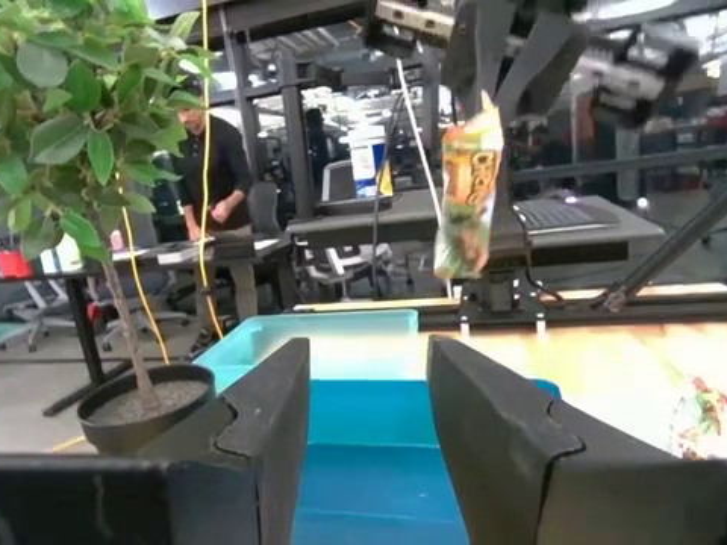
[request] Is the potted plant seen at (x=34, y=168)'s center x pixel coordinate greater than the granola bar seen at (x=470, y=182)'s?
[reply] no
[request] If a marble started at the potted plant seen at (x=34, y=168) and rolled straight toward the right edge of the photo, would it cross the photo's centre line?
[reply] yes
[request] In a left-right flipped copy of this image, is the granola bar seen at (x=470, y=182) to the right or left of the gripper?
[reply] left
